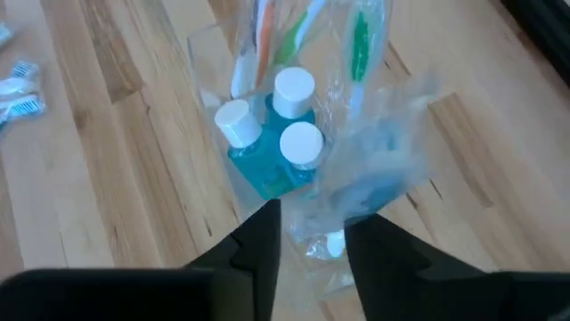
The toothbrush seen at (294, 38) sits 9 cm from the gripper's fingertips.
